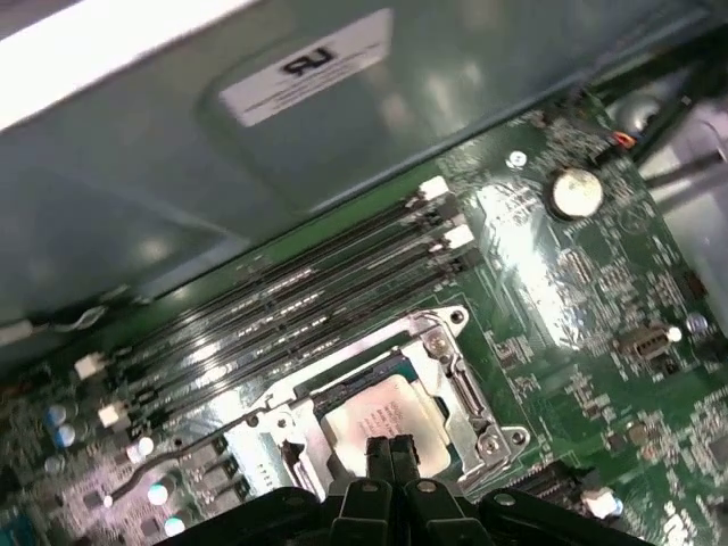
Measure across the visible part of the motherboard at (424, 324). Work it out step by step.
Real size ≈ 25.4 cm
Edges: (110, 324), (716, 324)
Apparent size = 716 - 110 = 606 px
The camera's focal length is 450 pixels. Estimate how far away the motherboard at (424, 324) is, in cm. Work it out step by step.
Distance = focal length × real size / apparent size = 450 × 25.4 / 606 = 18.9 cm
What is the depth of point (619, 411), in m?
0.19
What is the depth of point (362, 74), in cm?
8.8
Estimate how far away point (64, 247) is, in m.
0.10
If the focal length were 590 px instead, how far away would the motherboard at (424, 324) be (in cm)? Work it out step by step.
Distance = focal length × real size / apparent size = 590 × 25.4 / 606 = 24.7 cm
